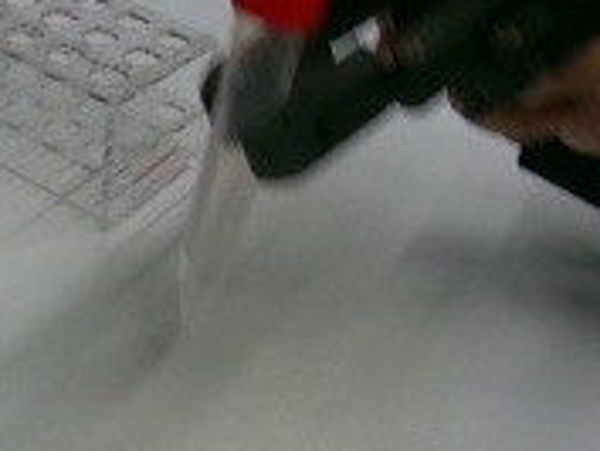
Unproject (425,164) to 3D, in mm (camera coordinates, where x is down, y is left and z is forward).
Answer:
(-35, -71, 448)

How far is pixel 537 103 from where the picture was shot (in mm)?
250

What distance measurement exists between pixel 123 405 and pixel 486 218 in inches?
9.24

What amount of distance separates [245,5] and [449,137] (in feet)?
1.06

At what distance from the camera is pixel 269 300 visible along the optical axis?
0.33 meters

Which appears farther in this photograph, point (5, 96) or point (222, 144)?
point (5, 96)

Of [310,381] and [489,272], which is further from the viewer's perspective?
[489,272]

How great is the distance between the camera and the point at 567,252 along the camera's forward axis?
412mm

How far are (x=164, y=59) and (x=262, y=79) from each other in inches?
6.44

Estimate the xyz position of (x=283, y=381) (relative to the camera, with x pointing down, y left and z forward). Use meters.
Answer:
(0.064, 0.008, 0.298)

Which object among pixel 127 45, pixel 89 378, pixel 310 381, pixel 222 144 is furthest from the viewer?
pixel 127 45

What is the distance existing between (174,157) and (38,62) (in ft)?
0.29

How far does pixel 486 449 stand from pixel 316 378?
7.2 centimetres

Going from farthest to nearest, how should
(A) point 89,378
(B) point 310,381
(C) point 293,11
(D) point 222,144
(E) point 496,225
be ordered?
1. (E) point 496,225
2. (B) point 310,381
3. (A) point 89,378
4. (D) point 222,144
5. (C) point 293,11

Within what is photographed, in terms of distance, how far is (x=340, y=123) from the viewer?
0.644 feet

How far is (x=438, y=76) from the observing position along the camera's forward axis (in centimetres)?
19.3

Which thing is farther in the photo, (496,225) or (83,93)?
(496,225)

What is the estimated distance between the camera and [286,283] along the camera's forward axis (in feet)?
1.13

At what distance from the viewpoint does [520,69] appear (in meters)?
0.19

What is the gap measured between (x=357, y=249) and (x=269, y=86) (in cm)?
20.0

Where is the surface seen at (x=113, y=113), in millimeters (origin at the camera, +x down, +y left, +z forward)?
(-46, 78, 303)

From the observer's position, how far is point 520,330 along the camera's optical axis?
355 millimetres

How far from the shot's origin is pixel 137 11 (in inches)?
14.32
